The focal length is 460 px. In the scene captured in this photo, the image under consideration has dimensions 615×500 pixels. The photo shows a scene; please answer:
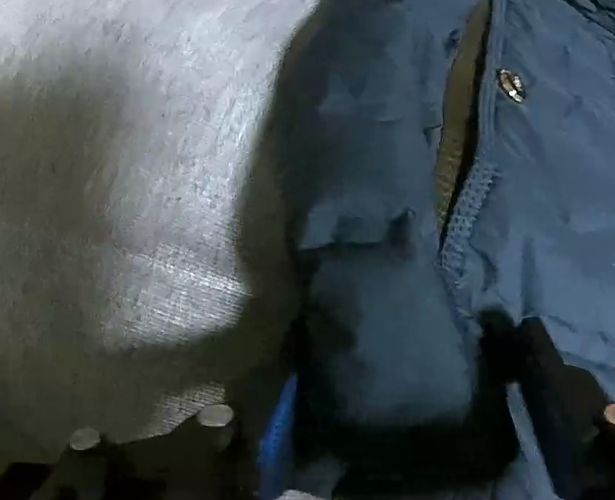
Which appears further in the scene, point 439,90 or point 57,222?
point 439,90

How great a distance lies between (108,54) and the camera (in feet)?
0.433

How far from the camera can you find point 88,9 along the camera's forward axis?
0.133 m

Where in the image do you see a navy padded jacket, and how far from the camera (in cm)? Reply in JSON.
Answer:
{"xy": [562, 164], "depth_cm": 16.1}

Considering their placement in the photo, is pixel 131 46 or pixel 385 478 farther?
pixel 131 46

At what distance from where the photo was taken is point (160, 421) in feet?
0.351

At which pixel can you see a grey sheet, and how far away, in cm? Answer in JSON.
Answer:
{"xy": [67, 15], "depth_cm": 12.9}

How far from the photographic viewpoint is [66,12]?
130mm

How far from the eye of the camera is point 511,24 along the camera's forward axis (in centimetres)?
19.0

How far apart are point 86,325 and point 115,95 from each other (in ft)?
0.228

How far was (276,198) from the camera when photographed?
0.138m

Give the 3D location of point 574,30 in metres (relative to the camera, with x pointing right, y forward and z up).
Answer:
(0.173, 0.238, 0.147)

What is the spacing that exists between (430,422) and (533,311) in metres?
0.054

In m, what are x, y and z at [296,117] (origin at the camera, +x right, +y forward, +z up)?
(-0.004, 0.132, 0.039)

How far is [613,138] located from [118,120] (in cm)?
23.0

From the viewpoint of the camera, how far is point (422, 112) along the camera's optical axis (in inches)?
5.20

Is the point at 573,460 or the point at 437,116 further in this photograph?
the point at 437,116

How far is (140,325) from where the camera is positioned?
113 mm

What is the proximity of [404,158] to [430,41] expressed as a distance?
0.223ft
